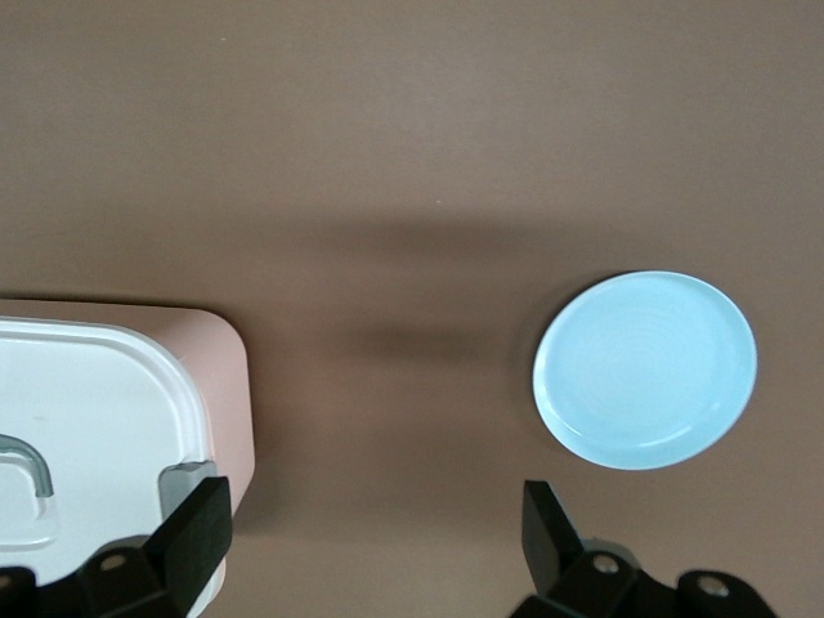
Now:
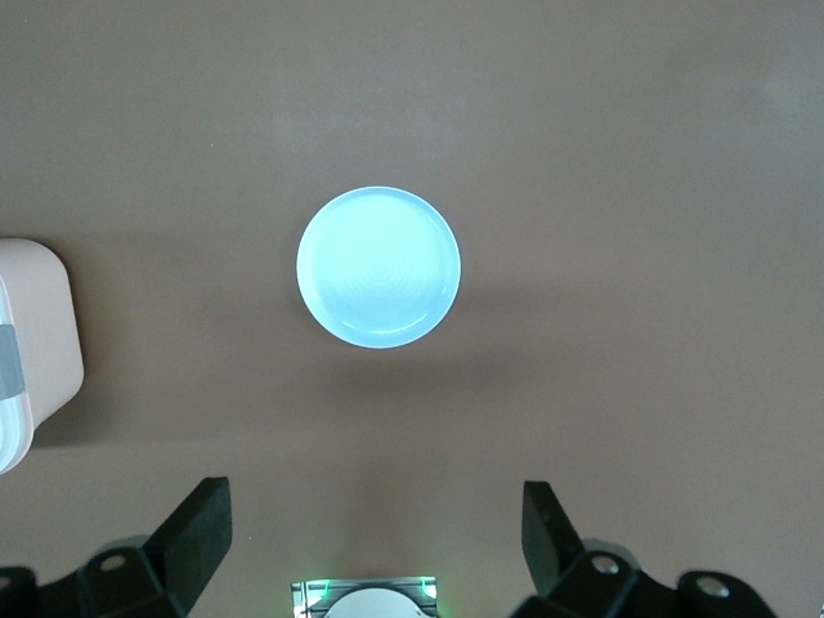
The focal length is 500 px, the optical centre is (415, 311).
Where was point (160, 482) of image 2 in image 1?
[323, 579]
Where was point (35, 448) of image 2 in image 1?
hidden
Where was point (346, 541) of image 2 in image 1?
out of view
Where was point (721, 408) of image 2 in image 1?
out of view
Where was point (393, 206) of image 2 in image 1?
[668, 293]
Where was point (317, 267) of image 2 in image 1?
[554, 361]
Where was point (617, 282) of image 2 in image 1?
out of view
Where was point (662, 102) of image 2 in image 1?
out of view
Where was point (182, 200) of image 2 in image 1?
[391, 266]
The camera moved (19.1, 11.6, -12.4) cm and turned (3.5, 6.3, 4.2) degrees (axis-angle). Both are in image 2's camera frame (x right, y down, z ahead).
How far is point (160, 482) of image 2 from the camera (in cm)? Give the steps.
Same point in image 1: (323, 579)
Lens distortion: small
Corrected for the turn = (323, 579) rotated by (-3.5, -6.3, -4.2) degrees = (283, 636)
Disparity in y = 636 - 482 = 154 px
Pixels from centre = 636 - 311 = 325 px
Depth = (focal length * move down - pixels from centre * move ahead) / disparity = (500 * 11.6 - 325 * (-12.4)) / 154 = (5800 - (-4030)) / 154 = 9830 / 154 = 63.8 cm
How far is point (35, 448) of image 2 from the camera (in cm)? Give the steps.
Same point in image 1: hidden, so can't triangulate
Depth by eye ≈ 61.6 cm
